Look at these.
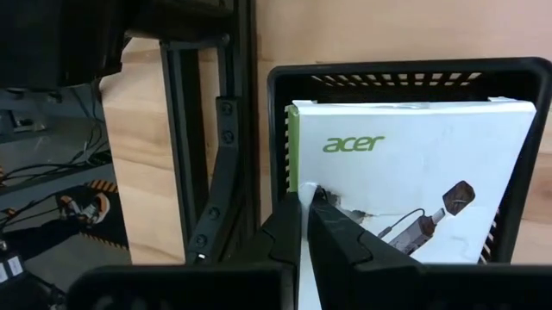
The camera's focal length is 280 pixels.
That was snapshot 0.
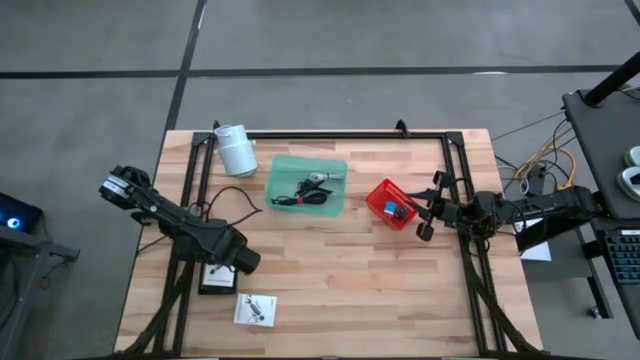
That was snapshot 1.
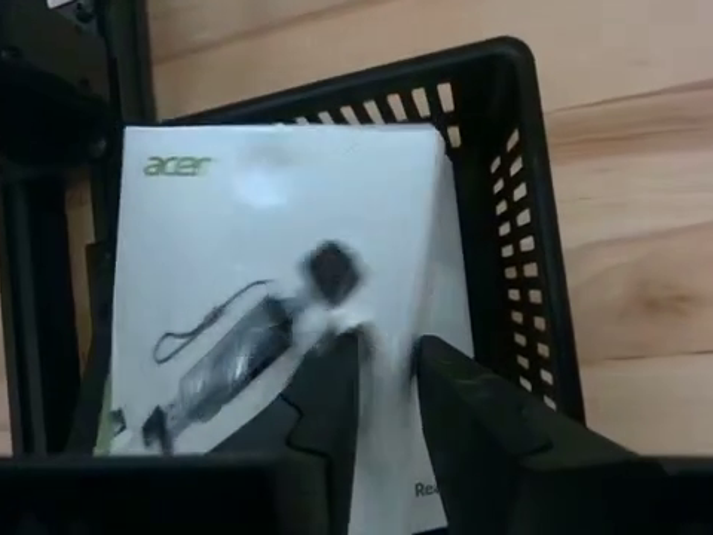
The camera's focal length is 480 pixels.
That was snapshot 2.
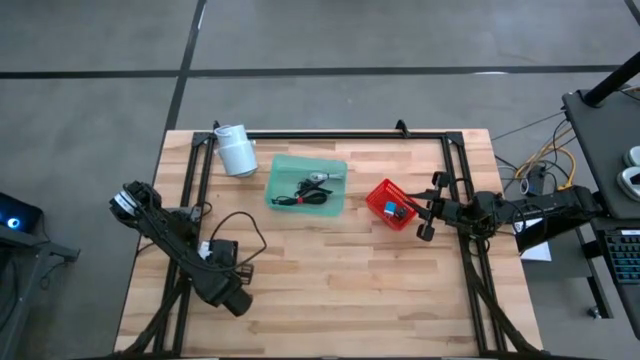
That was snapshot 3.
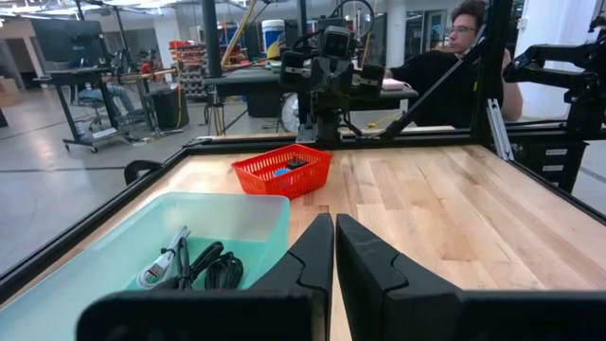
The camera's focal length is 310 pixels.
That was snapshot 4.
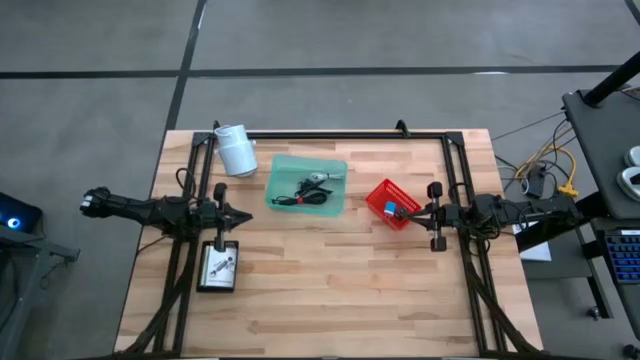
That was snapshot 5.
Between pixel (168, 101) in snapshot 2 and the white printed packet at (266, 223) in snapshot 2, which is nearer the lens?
the white printed packet at (266, 223) in snapshot 2
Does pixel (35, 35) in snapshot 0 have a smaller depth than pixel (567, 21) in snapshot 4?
yep
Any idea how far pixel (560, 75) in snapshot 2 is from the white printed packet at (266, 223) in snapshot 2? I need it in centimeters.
~13.6 centimetres
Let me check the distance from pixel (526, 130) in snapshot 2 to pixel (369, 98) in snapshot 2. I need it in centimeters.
~4.5 centimetres
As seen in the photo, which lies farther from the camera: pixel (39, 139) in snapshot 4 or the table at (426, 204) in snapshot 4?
pixel (39, 139) in snapshot 4
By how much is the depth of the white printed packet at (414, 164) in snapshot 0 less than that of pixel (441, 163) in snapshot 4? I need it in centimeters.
50.4 centimetres
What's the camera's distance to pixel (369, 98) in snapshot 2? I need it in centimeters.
~14.1 centimetres
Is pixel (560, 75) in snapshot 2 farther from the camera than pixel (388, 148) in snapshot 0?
yep
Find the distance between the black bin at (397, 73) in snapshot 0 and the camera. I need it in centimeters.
~12.5 centimetres
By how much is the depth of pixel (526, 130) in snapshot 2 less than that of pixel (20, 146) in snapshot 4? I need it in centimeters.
307.9 centimetres
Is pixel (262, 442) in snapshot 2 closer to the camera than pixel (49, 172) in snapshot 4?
yep
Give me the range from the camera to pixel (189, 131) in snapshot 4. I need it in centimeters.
~342.6 centimetres
